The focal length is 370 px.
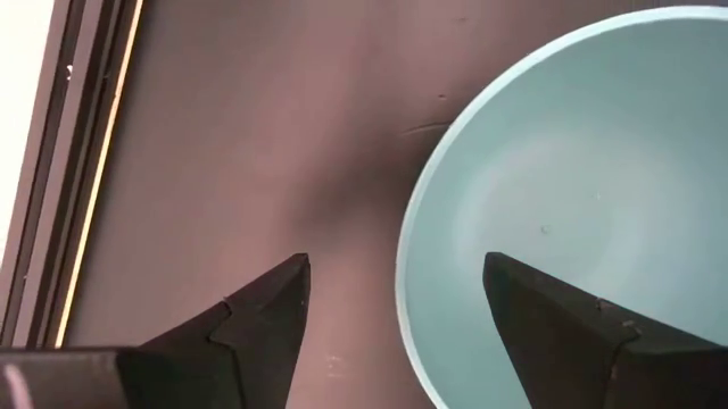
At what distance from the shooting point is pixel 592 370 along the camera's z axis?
0.064 m

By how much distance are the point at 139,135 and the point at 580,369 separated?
7.94 inches

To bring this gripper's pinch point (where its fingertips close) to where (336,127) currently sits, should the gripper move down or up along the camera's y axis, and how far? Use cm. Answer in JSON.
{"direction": "up", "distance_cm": 5.8}

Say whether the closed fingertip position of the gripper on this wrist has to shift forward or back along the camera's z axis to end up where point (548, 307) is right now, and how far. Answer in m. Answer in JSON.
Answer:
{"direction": "back", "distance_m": 0.034}

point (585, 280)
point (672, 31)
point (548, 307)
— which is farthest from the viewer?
point (585, 280)

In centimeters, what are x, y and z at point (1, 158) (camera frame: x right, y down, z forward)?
(-18.6, -2.5, 18.6)

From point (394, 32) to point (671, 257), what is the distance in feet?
0.566

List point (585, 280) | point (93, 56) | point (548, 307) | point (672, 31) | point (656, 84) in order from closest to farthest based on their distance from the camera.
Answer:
1. point (548, 307)
2. point (672, 31)
3. point (656, 84)
4. point (93, 56)
5. point (585, 280)

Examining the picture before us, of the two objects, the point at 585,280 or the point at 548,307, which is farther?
the point at 585,280

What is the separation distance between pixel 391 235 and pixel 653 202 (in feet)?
0.415

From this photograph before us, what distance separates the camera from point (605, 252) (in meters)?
0.180

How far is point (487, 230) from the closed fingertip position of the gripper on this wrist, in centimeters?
8.7

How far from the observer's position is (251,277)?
0.187 m

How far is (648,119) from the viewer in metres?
0.150

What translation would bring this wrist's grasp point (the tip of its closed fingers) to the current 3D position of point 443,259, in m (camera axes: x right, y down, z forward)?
(0.025, 0.005, 0.060)

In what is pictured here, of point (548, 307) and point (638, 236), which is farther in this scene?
point (638, 236)

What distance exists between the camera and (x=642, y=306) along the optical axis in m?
0.180

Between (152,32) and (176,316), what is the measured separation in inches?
5.61

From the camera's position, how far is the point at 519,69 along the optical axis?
0.336 ft

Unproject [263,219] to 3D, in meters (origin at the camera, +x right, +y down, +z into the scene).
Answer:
(-0.052, 0.006, 0.183)

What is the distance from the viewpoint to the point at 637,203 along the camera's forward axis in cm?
17.6

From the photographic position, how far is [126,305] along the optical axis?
0.193m

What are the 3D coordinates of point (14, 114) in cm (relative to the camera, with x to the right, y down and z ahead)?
(-17.7, -4.7, 18.3)

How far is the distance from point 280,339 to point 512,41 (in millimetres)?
161

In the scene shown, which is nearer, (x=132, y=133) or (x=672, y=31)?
(x=672, y=31)

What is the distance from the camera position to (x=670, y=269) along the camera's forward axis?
178 millimetres

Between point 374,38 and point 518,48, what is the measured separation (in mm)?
66
